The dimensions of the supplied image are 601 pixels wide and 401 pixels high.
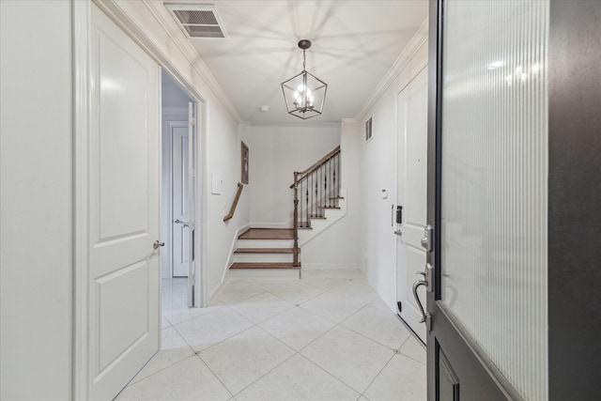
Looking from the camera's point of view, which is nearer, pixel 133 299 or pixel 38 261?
pixel 38 261

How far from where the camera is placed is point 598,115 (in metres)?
0.28

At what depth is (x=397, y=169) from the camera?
2.48m

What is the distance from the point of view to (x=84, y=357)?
3.82ft

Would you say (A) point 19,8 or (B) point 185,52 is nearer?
(A) point 19,8

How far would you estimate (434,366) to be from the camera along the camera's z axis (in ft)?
2.69

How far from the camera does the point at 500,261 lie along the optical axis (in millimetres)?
513

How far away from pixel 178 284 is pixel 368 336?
8.62 ft

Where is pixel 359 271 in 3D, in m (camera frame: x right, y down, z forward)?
(0.95, 1.16, 3.88)

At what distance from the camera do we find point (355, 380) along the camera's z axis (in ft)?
5.16

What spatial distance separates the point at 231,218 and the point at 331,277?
68.1 inches

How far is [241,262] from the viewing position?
3639 millimetres

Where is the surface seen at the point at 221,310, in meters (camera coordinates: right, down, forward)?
(-0.84, 1.16, 2.53)

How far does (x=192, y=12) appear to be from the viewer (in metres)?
1.73

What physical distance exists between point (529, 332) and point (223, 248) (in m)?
3.14

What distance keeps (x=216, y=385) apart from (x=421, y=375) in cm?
136

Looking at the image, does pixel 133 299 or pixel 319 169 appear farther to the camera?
pixel 319 169

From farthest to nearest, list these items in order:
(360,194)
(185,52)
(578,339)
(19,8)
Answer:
(360,194) > (185,52) > (19,8) > (578,339)

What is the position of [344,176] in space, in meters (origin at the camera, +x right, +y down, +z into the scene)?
(0.73, -0.41, 4.02)

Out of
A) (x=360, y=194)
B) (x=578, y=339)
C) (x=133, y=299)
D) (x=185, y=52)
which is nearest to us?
(x=578, y=339)

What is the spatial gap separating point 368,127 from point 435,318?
10.2 feet

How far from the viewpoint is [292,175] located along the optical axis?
4805mm

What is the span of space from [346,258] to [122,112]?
350cm
